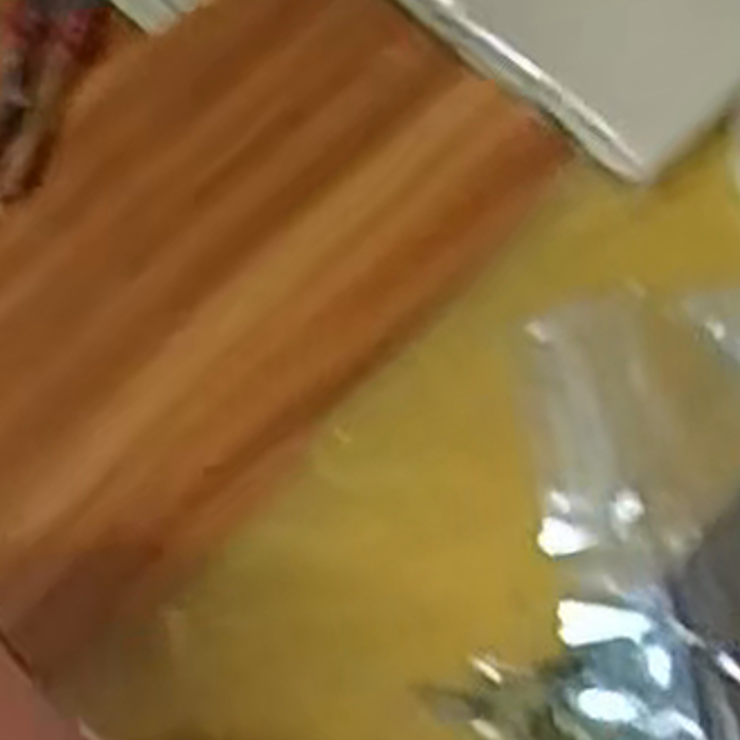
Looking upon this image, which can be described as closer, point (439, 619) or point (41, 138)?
point (439, 619)

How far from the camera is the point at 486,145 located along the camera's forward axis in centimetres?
54.7

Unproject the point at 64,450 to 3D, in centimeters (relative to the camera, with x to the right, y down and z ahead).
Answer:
(-8.8, 2.3, 50.0)

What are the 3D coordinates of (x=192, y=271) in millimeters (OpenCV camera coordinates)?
(-54, -30, 527)

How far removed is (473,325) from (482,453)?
4.1cm

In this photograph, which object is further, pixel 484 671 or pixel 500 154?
pixel 500 154

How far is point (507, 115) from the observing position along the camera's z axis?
55.2cm

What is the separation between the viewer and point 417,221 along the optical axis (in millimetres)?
533

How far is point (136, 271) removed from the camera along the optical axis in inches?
20.73

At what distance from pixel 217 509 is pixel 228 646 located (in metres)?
0.040

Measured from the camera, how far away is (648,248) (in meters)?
0.521

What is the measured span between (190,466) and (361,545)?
5.4 cm

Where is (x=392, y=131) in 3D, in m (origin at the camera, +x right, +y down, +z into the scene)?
(0.007, -0.076, 0.547)

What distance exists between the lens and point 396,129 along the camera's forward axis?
54.7cm

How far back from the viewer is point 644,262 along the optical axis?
51.8 cm

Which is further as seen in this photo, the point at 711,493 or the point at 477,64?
the point at 477,64

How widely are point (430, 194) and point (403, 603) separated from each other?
0.431 feet

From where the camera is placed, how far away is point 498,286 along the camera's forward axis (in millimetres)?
518

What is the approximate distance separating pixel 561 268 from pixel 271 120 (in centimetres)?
10.6

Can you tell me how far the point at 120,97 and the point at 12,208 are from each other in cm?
5.1

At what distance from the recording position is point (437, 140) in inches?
21.53
